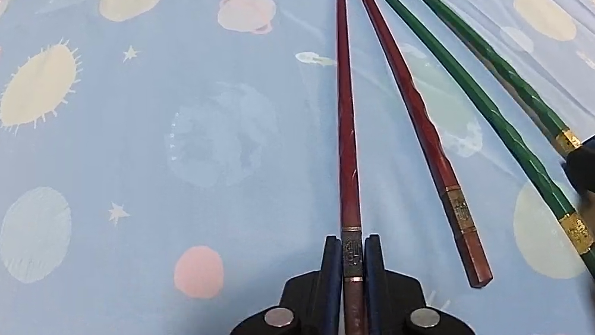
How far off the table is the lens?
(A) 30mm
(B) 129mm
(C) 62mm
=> B
